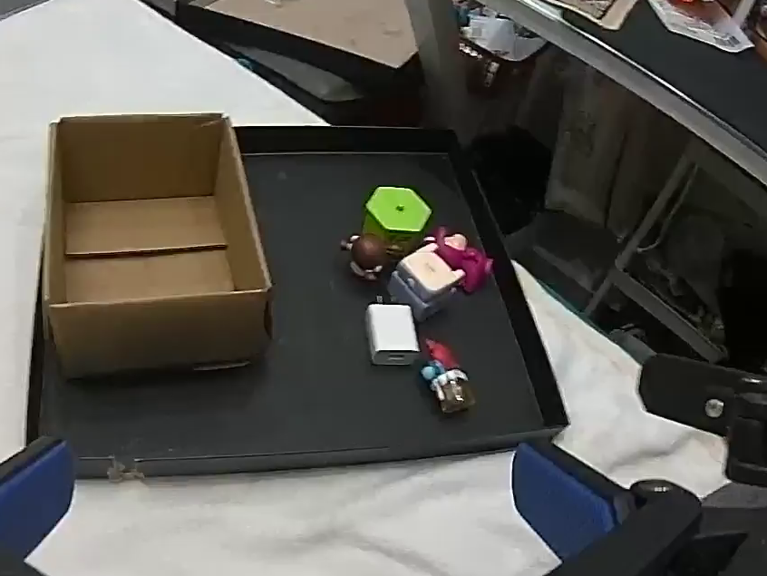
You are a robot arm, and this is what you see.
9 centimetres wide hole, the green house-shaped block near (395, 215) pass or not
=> Yep.
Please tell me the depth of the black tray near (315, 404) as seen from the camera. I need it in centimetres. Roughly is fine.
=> 50 centimetres.
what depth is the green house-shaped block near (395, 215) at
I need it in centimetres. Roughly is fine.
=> 57 centimetres.
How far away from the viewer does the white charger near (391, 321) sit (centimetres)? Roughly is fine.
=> 54 centimetres.
